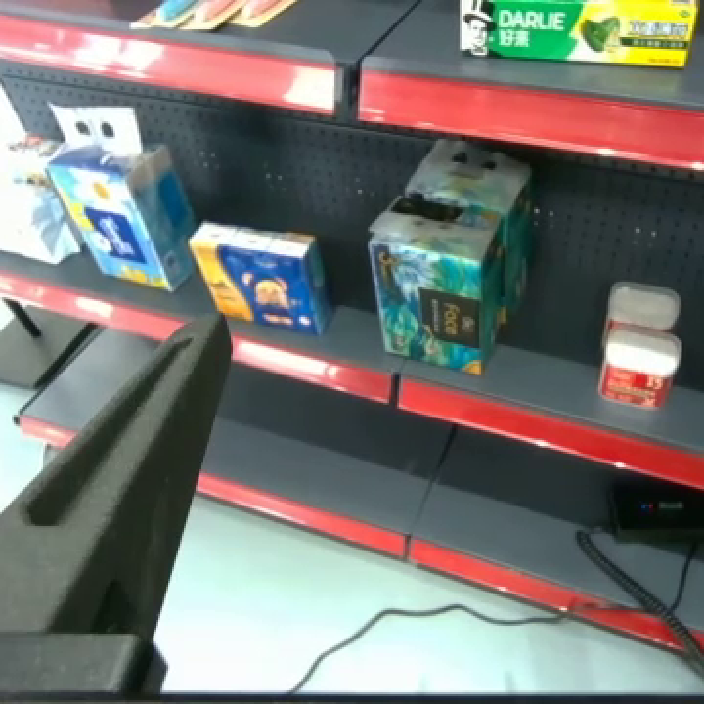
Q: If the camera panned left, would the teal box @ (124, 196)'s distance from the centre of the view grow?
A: No.
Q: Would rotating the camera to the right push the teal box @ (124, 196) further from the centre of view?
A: Yes.
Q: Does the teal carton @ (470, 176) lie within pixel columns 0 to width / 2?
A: No.
